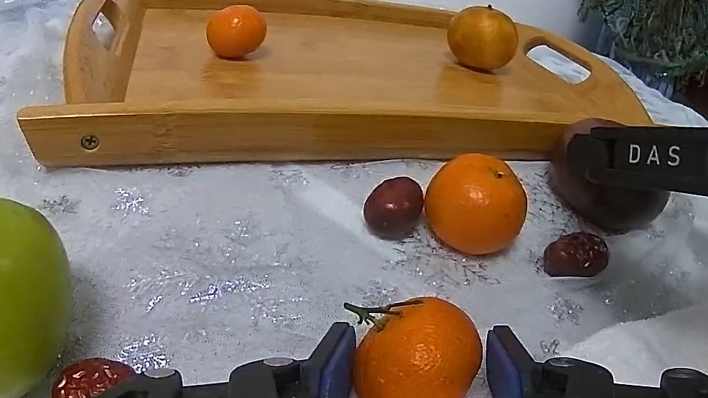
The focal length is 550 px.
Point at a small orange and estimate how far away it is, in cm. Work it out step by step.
Location: (475, 203)
Endpoints: (430, 181), (521, 226)
Apparent size = √((521 − 430)² + (226 − 181)²) = 102 px
True size ≈ 4.1 cm
Distance from the camera = focal length × true size ÷ apparent size = 550 × 4.1 ÷ 102 = 22.1 cm
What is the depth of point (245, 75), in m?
0.295
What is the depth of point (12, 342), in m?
0.101
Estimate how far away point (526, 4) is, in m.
0.858
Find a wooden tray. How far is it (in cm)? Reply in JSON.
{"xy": [346, 80], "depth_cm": 32.3}
